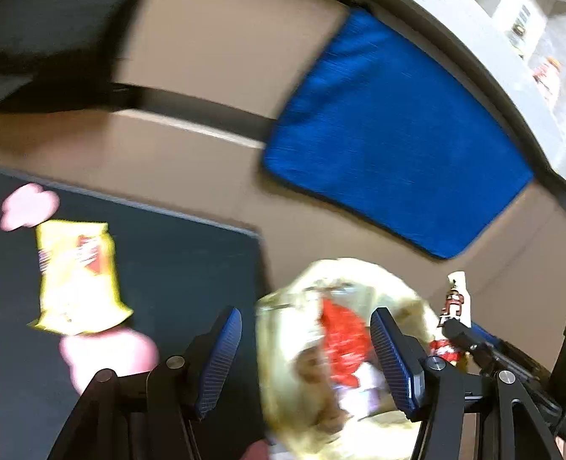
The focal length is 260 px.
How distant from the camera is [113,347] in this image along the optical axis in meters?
0.15

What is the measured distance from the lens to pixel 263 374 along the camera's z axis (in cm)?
19.0

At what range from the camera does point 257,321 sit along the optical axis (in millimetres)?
219

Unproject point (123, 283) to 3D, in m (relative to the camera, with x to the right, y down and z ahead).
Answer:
(-0.139, 0.044, 0.191)

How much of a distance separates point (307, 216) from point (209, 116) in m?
0.15

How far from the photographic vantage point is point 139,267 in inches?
8.22

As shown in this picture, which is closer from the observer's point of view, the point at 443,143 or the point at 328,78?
the point at 328,78

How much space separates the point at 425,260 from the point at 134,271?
402 mm

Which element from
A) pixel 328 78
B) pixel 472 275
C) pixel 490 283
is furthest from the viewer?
pixel 472 275

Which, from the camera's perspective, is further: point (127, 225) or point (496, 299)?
point (496, 299)

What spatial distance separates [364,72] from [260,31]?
9.3 cm

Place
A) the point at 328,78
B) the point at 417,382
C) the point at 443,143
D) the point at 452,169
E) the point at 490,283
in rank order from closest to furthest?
the point at 417,382 → the point at 328,78 → the point at 443,143 → the point at 452,169 → the point at 490,283

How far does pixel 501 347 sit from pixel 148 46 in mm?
430

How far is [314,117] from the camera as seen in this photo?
0.21 metres

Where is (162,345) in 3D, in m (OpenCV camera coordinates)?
(-0.094, 0.087, 0.171)

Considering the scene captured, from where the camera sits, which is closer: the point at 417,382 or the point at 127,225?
the point at 417,382

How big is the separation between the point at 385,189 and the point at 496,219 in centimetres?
24.6

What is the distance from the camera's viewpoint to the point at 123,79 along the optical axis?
17.3 cm

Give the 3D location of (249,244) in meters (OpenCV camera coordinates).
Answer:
(-0.036, 0.015, 0.278)

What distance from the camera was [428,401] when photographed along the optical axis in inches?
2.15

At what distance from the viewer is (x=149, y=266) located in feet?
0.70

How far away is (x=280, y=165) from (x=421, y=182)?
0.16 metres

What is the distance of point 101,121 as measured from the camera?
194 mm
